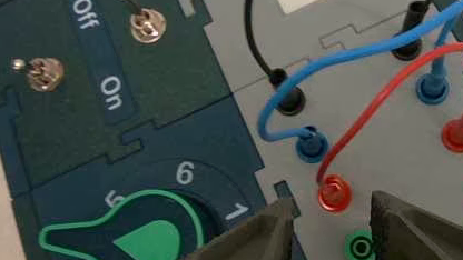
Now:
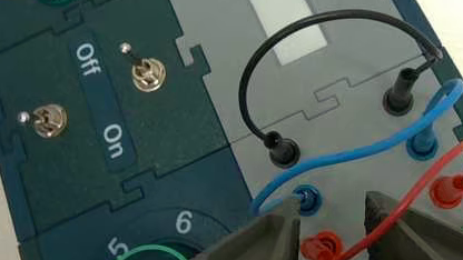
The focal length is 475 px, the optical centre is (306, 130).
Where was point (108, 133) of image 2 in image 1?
[106, 86]
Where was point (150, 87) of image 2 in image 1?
[150, 38]
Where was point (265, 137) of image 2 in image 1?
[271, 73]
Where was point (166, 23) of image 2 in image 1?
out of view
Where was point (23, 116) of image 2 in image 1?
[18, 63]
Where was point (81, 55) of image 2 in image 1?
[78, 8]
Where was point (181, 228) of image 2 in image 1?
[182, 179]
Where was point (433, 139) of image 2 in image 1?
[443, 79]
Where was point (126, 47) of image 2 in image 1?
out of view
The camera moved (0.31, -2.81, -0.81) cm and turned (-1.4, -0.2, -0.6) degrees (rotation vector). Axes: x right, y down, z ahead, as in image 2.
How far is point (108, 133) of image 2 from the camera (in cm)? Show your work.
Same point in image 1: (106, 86)
Lens distortion: small
Without the rotation = (106, 86) rotated by (1.4, 0.2, 0.6) degrees = (108, 72)
Disparity in y = 72 - 133 = -61 px
Pixels from centre = 72 - 130 = -58 px
Depth = (focal length × move down - pixels from centre × move ahead) / disparity = (475 × (-2.81) - (-58) × (-0.81)) / (-61) = (-1334.75 - 46.98) / (-61) = -1381.73 / (-61) = 22.7 cm
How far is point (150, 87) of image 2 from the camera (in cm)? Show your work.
Same point in image 1: (150, 38)
Lens distortion: small
Without the rotation = (150, 38) rotated by (1.4, 0.2, 0.6) degrees = (152, 24)
Disparity in y = 24 - 87 = -63 px
Pixels from centre = 24 - 130 = -106 px
Depth = (focal length × move down - pixels from centre × move ahead) / disparity = (475 × (-2.81) - (-106) × (-0.81)) / (-63) = (-1334.75 - 85.86) / (-63) = -1420.61 / (-63) = 22.5 cm
